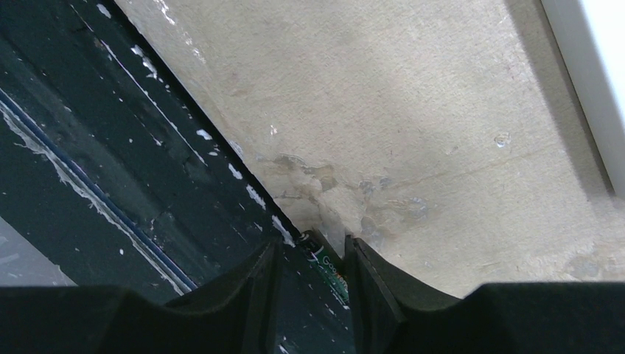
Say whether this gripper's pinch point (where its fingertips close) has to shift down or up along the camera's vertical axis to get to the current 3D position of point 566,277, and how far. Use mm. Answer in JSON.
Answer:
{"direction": "down", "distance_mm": 21}

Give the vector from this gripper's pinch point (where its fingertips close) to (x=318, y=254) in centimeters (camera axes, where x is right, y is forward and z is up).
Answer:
(0.2, 0.1, -0.8)

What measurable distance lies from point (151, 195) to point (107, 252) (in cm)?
4.0

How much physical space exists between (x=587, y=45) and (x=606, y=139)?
1.58 inches

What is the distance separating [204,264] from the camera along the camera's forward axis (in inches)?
6.32

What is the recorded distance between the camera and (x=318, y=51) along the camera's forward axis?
0.12m

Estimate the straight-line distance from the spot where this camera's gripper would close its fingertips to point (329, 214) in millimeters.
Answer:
13

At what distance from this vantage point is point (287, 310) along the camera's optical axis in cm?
17.0

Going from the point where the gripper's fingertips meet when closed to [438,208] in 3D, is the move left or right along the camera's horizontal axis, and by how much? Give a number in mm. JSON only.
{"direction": "right", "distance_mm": 57}

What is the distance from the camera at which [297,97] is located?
0.428 ft

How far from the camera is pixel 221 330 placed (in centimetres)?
5.5

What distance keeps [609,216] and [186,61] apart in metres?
0.19

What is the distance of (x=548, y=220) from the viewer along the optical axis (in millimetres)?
144

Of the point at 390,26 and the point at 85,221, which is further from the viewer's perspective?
the point at 85,221

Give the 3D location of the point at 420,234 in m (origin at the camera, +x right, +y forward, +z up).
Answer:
(0.048, 0.151, -0.025)

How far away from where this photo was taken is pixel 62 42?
0.12 meters

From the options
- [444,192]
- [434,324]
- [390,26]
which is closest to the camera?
[434,324]

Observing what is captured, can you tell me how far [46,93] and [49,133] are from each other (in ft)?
0.06

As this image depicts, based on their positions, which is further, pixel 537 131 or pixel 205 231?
pixel 205 231

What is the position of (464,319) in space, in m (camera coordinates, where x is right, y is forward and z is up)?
(0.018, 0.040, -0.017)

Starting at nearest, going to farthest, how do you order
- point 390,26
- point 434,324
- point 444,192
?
point 434,324
point 390,26
point 444,192

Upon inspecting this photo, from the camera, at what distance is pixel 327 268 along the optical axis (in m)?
0.15

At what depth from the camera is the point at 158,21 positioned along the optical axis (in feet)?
0.40

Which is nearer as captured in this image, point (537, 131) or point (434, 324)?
point (434, 324)

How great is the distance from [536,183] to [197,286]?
16.9cm

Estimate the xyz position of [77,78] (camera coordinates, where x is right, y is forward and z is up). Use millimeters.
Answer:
(-99, 129, 42)

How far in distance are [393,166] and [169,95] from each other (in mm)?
99
